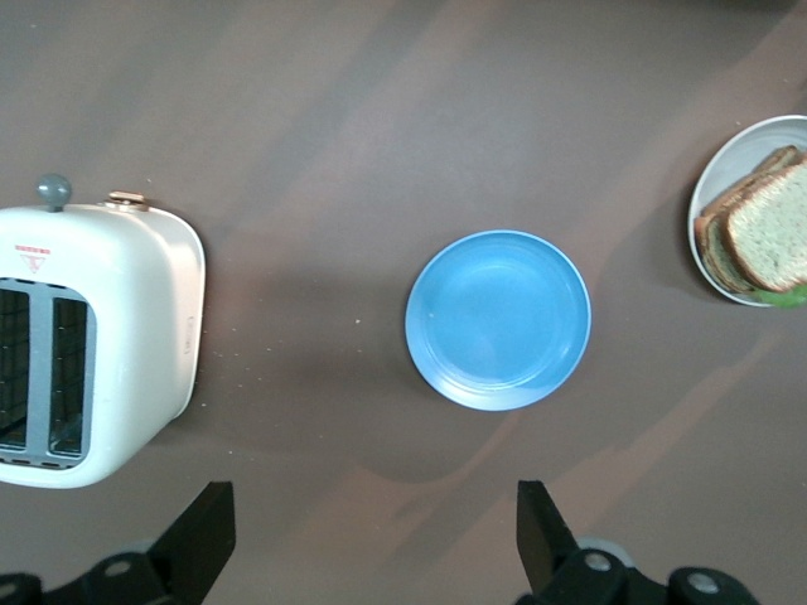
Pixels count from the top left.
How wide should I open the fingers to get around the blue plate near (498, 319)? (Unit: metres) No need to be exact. 0.20 metres.
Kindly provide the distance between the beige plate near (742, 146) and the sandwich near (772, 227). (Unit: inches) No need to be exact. 4 inches.
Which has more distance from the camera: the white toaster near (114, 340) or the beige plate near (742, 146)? The beige plate.
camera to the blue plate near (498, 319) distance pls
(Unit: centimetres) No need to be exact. 54 centimetres.
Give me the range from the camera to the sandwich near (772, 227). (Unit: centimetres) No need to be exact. 48 centimetres.
